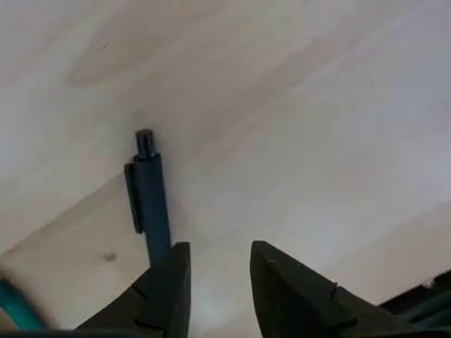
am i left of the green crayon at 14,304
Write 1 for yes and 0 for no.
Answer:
0
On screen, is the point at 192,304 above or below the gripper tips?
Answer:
Below.
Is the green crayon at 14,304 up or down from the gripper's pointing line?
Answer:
Down.
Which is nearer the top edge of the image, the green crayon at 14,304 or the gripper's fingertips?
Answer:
The gripper's fingertips.
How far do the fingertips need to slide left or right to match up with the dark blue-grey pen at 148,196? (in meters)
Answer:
Left 0.024 meters.
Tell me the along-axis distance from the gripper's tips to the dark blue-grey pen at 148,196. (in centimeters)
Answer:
Around 2.9 centimeters.
